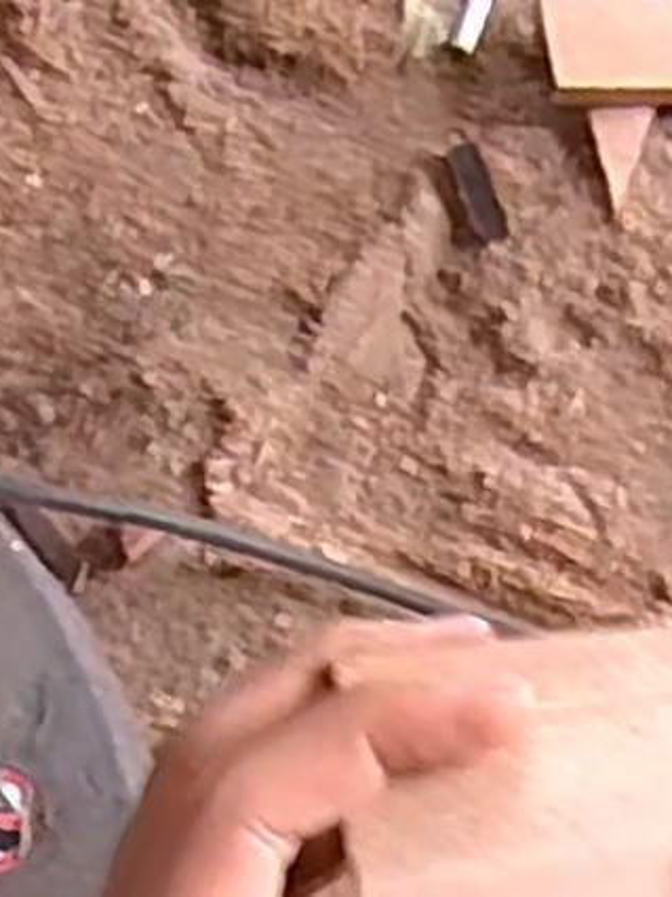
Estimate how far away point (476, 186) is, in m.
0.491
